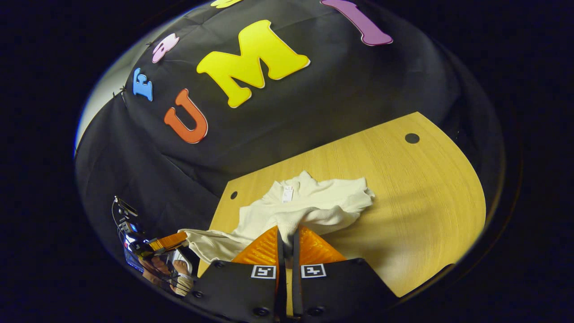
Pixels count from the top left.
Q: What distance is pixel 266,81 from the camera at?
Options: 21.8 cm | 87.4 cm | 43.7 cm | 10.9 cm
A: 43.7 cm
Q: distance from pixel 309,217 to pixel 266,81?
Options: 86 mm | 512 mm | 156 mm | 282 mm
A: 512 mm
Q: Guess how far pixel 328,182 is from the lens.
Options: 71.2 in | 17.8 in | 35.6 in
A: 17.8 in
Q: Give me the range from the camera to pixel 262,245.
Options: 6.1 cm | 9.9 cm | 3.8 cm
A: 9.9 cm
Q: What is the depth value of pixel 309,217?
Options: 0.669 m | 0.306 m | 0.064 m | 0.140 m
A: 0.140 m
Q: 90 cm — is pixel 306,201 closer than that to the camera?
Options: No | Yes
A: Yes
